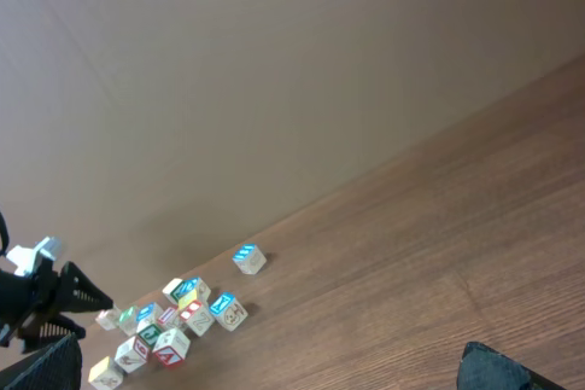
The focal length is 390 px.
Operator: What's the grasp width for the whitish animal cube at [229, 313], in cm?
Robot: Best guess: 3.7 cm.
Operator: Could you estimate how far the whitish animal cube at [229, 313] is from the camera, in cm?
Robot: It's about 46.1 cm away.
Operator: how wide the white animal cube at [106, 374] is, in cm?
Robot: About 3.8 cm.
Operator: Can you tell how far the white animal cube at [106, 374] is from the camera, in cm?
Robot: The depth is 50.5 cm.
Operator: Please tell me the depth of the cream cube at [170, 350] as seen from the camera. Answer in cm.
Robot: Roughly 46.6 cm from the viewpoint.
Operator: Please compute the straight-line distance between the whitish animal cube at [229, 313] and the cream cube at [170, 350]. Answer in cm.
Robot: approx 8.5 cm
